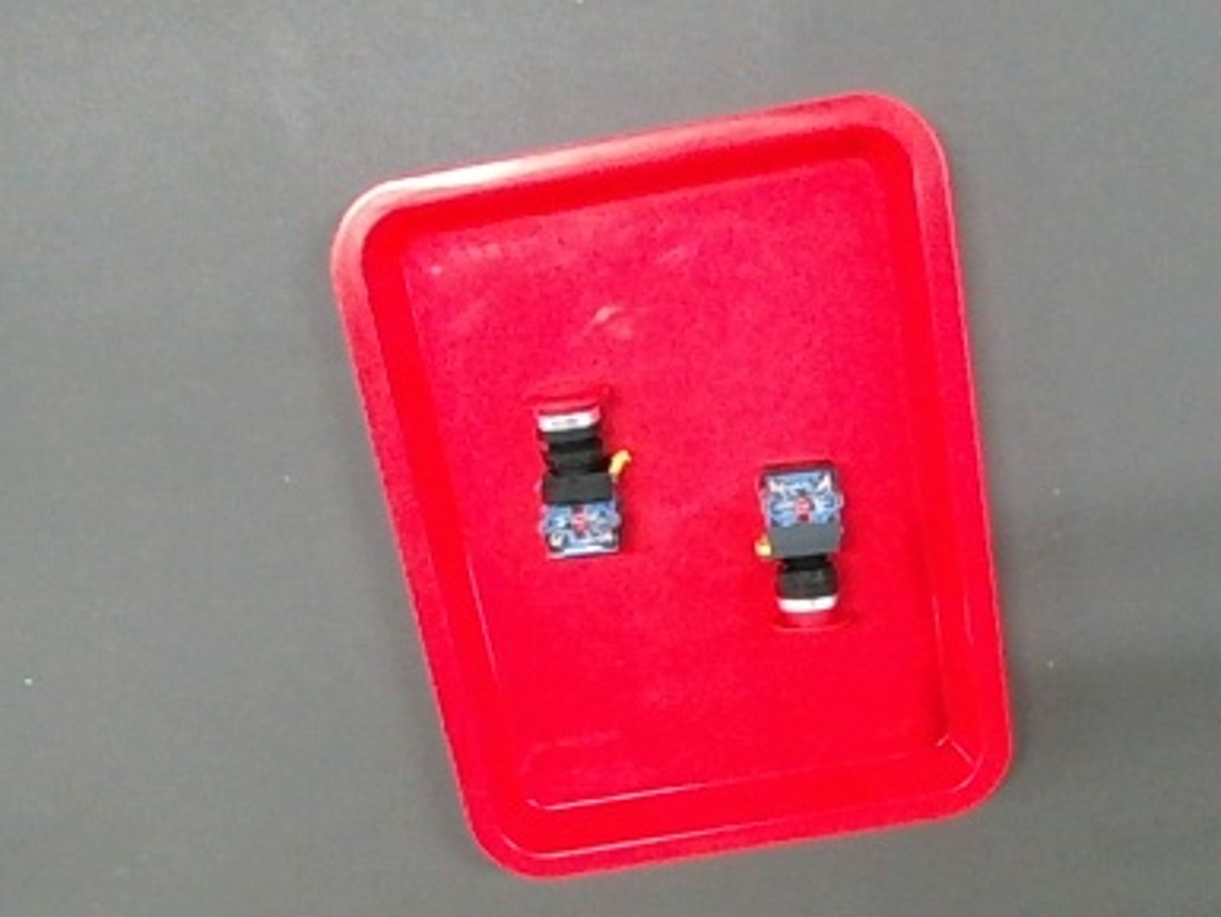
0.1 meters of clearance, enough for the red tray near 737,277?
No
Can you tell how far the red tray near 737,277 is from the camera? A rough figure will do.
Around 0.55 meters
